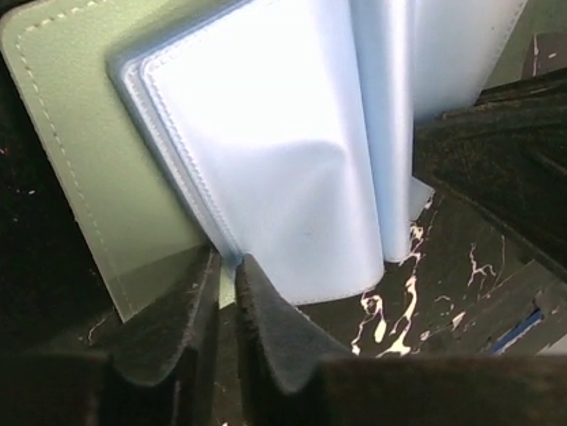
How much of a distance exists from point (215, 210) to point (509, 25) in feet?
0.309

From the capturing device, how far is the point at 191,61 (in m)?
0.106

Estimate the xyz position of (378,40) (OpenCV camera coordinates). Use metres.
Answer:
(0.023, -0.041, 0.128)

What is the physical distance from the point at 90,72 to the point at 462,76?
9.8 cm

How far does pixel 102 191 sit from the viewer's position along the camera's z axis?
116 mm

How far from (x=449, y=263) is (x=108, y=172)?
0.180 m

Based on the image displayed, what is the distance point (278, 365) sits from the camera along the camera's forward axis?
7.1 cm

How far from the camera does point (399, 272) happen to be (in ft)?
0.745

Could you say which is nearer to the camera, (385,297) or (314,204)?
(314,204)

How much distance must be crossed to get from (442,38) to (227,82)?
6.0cm

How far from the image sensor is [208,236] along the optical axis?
134 millimetres

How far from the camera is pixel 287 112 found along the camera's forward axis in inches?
4.94

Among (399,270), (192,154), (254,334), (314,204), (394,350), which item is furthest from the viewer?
(394,350)

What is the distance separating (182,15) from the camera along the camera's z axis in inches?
4.15

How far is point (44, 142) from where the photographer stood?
0.341 feet

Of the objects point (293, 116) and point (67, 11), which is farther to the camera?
point (293, 116)

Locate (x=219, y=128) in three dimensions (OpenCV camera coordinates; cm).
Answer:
(-1.4, -1.9, 11.8)

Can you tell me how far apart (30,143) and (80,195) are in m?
0.015

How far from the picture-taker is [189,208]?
0.127 metres

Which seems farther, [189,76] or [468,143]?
[468,143]

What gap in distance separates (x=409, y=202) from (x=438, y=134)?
0.027 metres

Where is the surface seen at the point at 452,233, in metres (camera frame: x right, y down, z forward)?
(0.072, 0.009, 0.237)

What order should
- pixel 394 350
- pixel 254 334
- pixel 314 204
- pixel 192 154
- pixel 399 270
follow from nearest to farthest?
1. pixel 254 334
2. pixel 192 154
3. pixel 314 204
4. pixel 399 270
5. pixel 394 350
